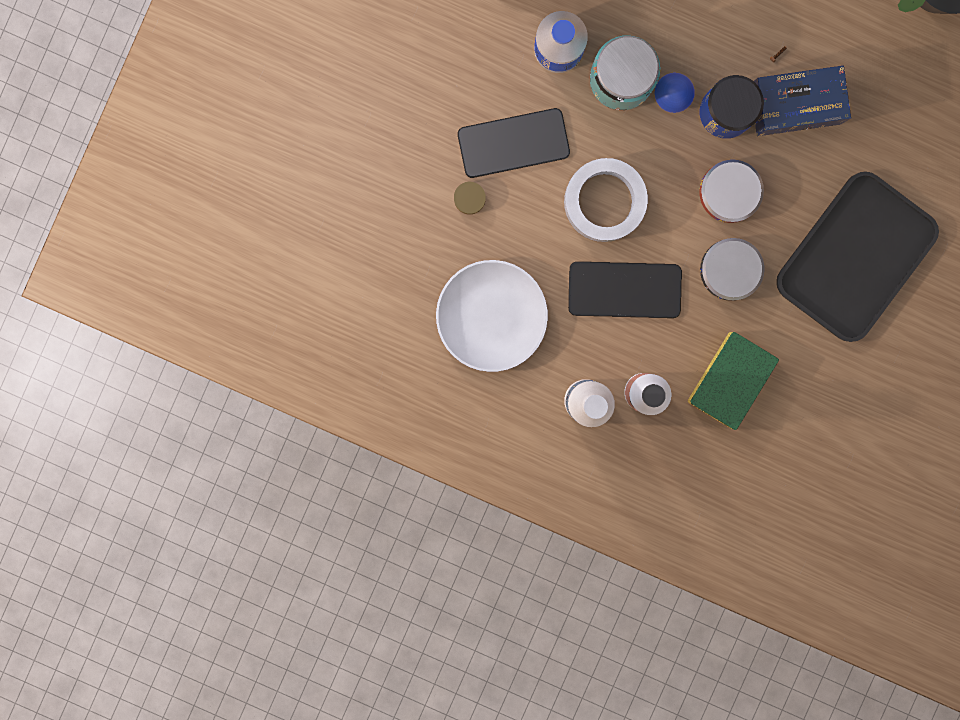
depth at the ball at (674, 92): 264 cm.
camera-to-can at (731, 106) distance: 258 cm.
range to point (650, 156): 269 cm.
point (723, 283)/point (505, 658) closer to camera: Point (723, 283).
